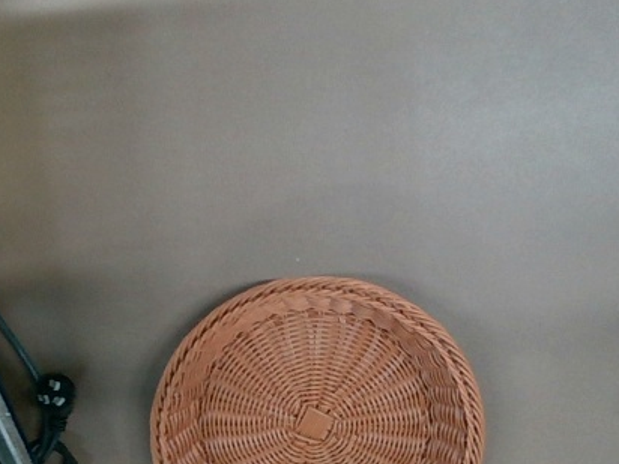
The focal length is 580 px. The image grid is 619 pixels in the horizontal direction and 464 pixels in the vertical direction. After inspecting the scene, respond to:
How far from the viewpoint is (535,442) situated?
56.1 centimetres

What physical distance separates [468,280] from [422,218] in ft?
0.23

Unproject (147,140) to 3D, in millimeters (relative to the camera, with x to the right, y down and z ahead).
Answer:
(-144, -81, 521)

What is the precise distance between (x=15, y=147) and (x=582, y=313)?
21.28 inches

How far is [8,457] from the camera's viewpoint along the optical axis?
44.4cm

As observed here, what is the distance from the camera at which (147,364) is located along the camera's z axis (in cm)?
53.9

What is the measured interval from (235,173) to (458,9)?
23.6 cm

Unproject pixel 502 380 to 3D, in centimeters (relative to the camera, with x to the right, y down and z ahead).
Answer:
(18.3, 14.2, 55.4)

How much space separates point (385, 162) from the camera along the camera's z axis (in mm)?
531

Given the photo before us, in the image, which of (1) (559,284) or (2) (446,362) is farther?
(1) (559,284)

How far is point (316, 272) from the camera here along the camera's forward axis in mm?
537

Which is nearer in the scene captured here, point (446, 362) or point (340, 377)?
point (446, 362)

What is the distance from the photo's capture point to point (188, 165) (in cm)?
52.4

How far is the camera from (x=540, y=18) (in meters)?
0.53

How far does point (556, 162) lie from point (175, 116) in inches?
13.41

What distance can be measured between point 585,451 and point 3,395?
21.67 inches

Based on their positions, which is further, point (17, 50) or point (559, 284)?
point (559, 284)

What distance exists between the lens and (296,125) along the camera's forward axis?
1.722 feet

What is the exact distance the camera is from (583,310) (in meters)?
0.55

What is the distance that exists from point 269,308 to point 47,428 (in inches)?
9.70

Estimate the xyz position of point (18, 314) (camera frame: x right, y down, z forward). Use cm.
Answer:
(-27.6, 7.8, 53.0)
